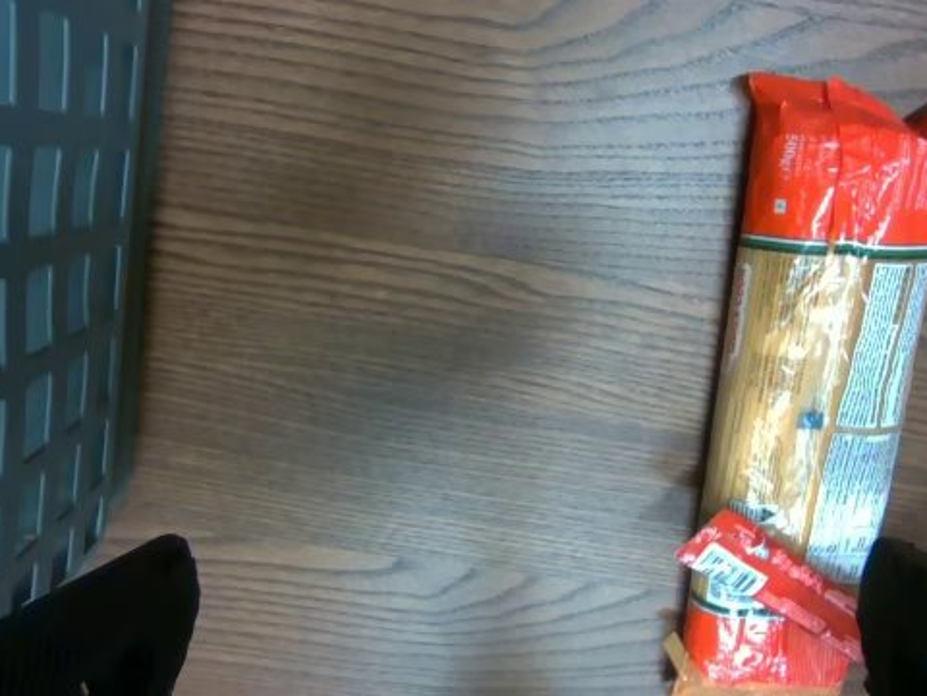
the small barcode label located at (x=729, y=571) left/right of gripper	right
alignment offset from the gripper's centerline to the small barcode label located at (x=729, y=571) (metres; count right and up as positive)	[0.102, -0.155]
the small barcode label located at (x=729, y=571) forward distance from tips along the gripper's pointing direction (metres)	0.153
